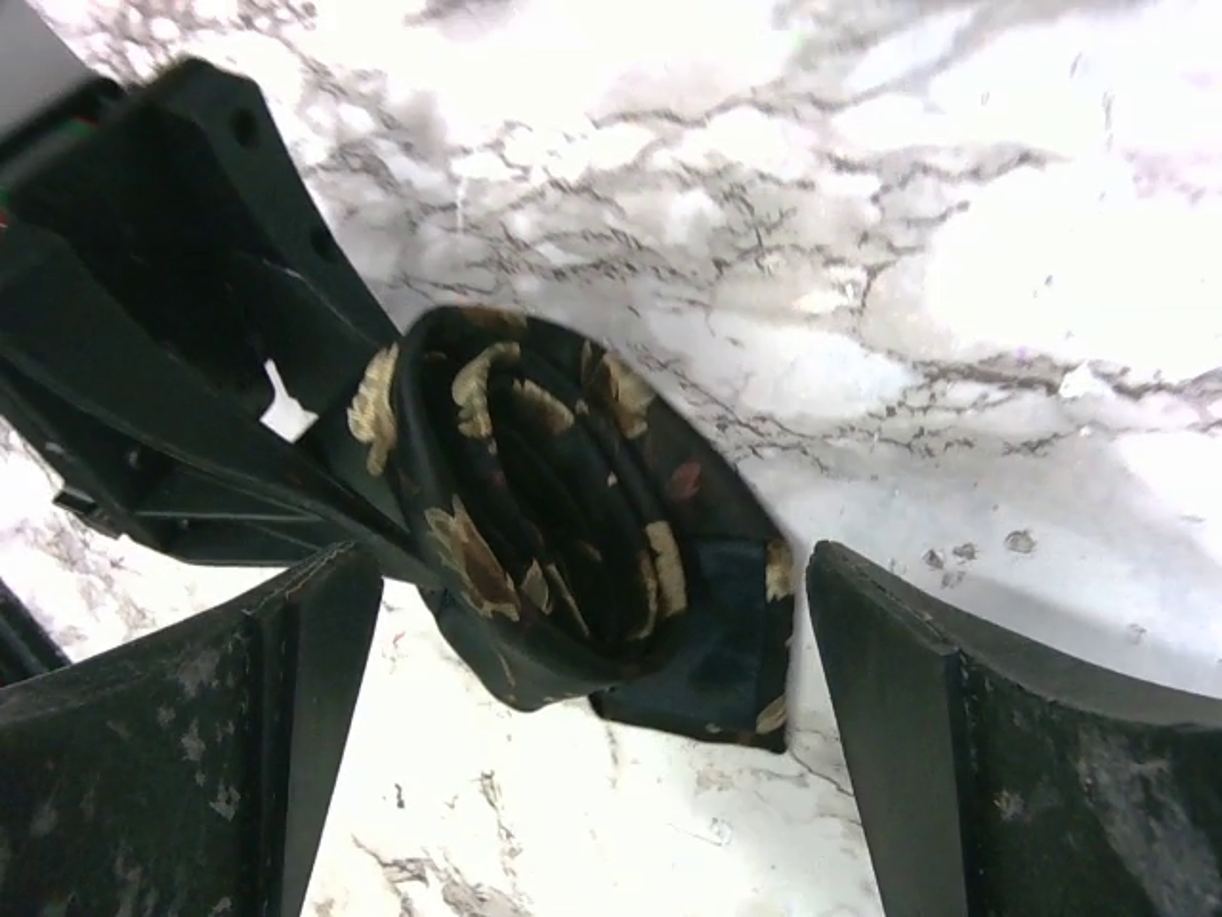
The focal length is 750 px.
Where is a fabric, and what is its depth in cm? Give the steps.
Pixel: (613, 568)
Edge pixels: (401, 341), (756, 746)
Size in the image = sqrt((756 - 401)**2 + (746 - 341)**2) = 539 px
Actual size ~ 13.9 cm
Distance = focal length * actual size / size in the image = 750 * 13.9 / 539 = 19.3 cm
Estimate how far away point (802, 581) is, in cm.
19.7
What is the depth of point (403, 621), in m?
0.275
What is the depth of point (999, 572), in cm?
17.3
